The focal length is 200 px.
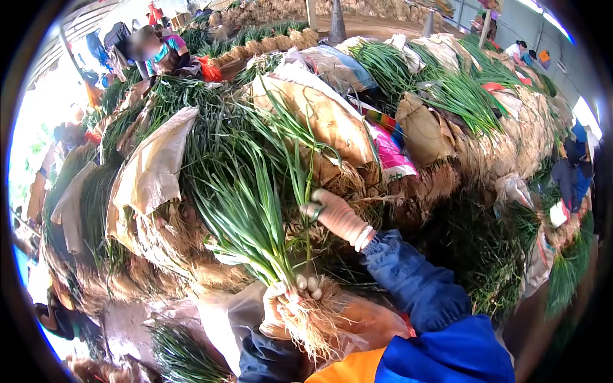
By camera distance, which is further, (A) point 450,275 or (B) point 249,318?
(B) point 249,318

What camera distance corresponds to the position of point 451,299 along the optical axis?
0.692 ft

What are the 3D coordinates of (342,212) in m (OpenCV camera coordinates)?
(0.062, 0.040, 0.351)

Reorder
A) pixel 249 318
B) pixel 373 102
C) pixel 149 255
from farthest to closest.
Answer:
pixel 373 102 > pixel 149 255 > pixel 249 318

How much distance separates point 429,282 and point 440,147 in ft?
1.686

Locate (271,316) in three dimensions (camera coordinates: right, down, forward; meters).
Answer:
(-0.070, 0.234, 0.305)

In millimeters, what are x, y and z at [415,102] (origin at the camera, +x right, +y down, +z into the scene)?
(431, -356, 649)

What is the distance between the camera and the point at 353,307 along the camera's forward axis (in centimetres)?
39.0

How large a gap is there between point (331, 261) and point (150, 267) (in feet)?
2.220

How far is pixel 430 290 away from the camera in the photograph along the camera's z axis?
247 millimetres

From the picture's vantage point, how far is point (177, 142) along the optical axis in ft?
1.664

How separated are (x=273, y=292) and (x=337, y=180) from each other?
0.297 m

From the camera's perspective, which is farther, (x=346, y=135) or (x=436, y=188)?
(x=436, y=188)

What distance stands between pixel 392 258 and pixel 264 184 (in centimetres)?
28.7

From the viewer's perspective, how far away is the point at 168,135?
50.7cm

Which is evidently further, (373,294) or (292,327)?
(373,294)

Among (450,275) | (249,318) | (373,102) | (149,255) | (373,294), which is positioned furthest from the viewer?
(373,102)

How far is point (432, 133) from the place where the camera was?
0.596 m

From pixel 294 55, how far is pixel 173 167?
2.416ft

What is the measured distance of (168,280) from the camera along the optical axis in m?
0.566

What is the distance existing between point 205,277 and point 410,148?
80.8cm

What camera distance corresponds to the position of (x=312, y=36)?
1.581 metres

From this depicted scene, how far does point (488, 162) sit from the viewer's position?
594 millimetres
